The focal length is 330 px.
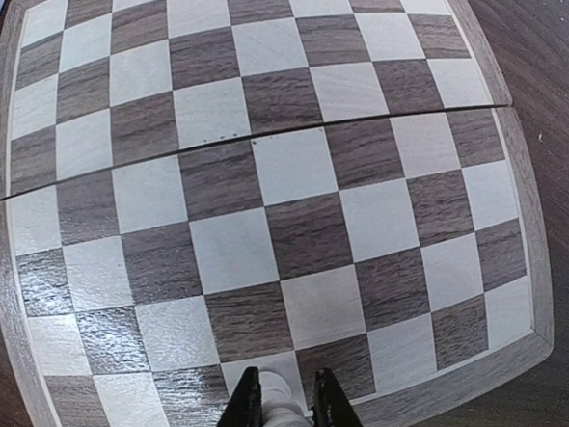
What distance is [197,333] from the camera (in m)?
0.122

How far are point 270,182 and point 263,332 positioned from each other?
60 mm

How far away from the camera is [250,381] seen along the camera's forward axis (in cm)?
8.2

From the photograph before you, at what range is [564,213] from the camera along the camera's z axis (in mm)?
167

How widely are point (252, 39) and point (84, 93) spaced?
84 millimetres

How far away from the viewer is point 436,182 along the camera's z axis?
134 millimetres

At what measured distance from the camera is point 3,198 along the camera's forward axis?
120 mm

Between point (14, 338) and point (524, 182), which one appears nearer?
point (14, 338)

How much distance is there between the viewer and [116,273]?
122 mm

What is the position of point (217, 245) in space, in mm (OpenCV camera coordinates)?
(-26, 12, 126)

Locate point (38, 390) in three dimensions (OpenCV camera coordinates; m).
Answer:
(-0.121, 0.088, 0.113)

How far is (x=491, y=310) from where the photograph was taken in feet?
0.432

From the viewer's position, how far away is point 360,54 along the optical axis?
13.8 cm

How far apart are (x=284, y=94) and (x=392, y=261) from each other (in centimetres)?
8.4

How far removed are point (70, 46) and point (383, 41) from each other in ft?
0.525

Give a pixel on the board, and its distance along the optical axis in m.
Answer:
(287, 153), 0.131 m
